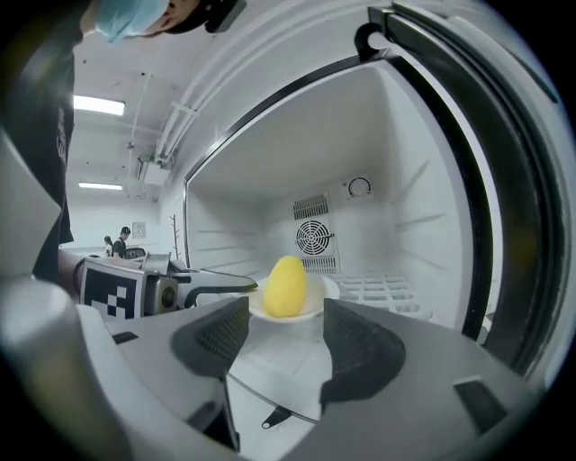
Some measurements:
The width across the round fan grille works out to 82 mm.
Seen from the camera, the round fan grille lies at a depth of 314 mm.
